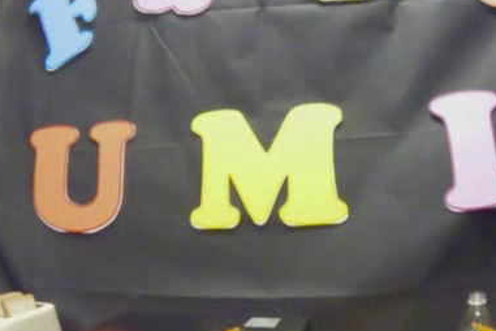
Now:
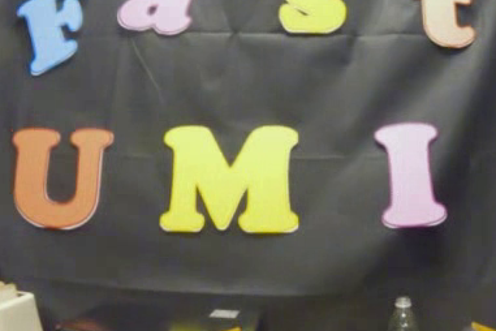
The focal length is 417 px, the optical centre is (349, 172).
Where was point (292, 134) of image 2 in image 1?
[334, 112]
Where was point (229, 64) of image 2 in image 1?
[259, 41]
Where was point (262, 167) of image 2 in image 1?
[302, 150]
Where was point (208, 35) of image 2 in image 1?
[233, 12]
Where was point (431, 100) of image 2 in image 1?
[487, 67]
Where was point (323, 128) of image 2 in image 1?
[369, 103]
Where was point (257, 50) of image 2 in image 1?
[288, 23]
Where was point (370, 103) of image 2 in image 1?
[419, 73]
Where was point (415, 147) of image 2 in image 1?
[477, 118]
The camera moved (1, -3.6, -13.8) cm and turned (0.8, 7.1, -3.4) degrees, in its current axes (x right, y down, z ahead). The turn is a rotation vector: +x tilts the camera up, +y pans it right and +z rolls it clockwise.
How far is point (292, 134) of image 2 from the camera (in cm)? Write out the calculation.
Match in image 1: (334, 112)
Lens distortion: too large to triangulate
Depth ~ 109.6 cm
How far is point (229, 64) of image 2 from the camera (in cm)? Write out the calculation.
Match in image 1: (259, 41)
Lens distortion: too large to triangulate
Depth ~ 110.2 cm
